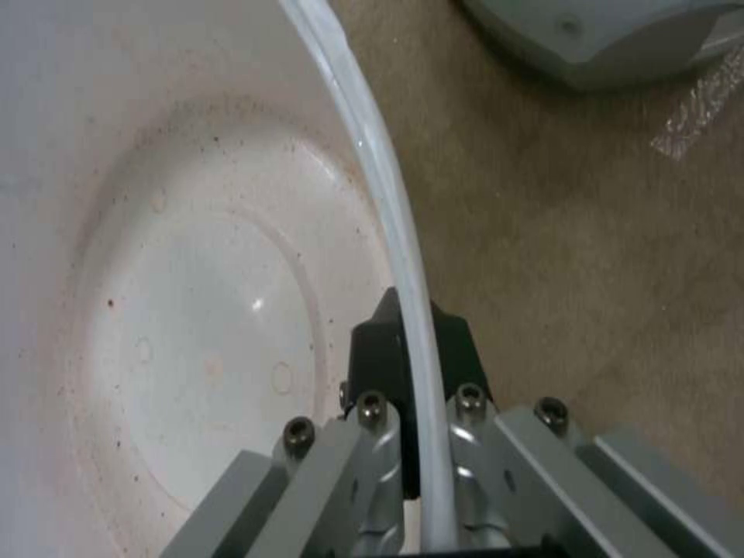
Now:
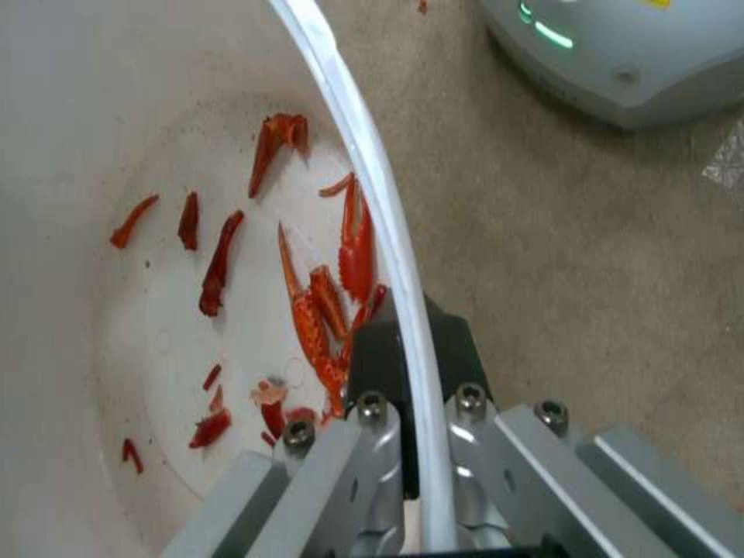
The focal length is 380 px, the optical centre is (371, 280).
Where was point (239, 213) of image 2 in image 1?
moved
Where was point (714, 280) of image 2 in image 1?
[654, 258]
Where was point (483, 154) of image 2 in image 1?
[432, 109]
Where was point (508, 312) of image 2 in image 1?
[450, 278]
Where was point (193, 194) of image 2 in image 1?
moved
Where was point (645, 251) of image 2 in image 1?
[590, 223]
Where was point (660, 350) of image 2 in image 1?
[597, 326]
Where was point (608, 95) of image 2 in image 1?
[554, 49]
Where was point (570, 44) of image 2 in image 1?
out of view
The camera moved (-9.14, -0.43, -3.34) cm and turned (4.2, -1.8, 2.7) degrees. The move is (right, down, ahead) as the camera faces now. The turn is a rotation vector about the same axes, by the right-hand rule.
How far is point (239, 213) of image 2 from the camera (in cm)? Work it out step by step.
In image 1: it moved, so can't triangulate
Depth ~ 20.0 cm
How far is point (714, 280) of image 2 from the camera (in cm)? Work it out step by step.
In image 1: (654, 258)
Lens distortion: small
Without the rotation = (654, 258) rotated by (-4.2, 1.8, -2.7) degrees = (671, 272)
Disparity in x = 671 - 714 = -43 px
Pixels from centre = 671 - 371 = 300 px
Depth = (focal length * move right - pixels from centre * move ahead) / disparity = (380 * (-9.14) - 300 * (-3.34)) / (-43) = (-3473.2 - (-1002)) / (-43) = -2471.2 / (-43) = 57.5 cm
